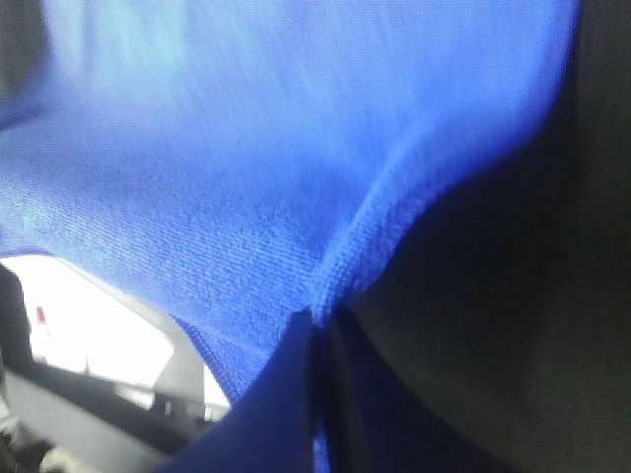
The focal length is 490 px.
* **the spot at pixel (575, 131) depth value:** 14.6 cm
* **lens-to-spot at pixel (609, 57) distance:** 13.7 cm
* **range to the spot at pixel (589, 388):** 16.4 cm
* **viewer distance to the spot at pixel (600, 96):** 14.1 cm
